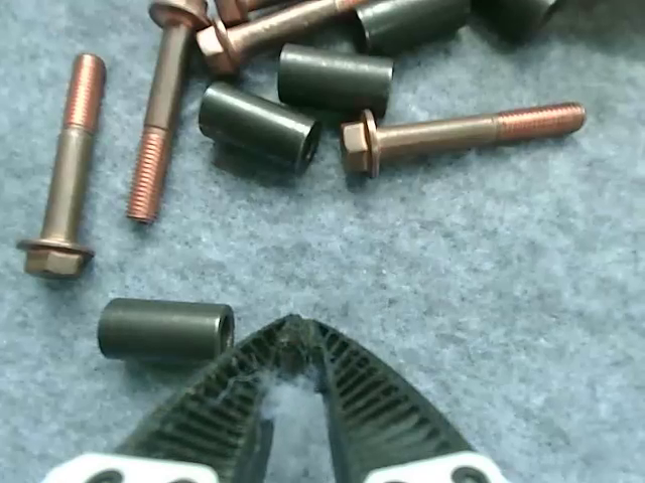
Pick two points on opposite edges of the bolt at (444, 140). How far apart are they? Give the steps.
Physical span ≈ 6.7 cm
Opposite edges: (342, 144), (553, 136)
Span in pixels = √((553 − 342)² + (144 − 136)²) = 211 px
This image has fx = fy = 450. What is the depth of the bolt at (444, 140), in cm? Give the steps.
Distance = focal length × physical span / span in pixels = 450 × 6.7 / 211 = 14.3 cm
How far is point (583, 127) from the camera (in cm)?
14.4
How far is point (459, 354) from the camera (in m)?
0.136
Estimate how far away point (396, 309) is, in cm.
13.8
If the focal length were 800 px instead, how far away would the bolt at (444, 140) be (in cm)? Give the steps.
Distance = focal length × physical span / span in pixels = 800 × 6.7 / 211 = 25.4 cm
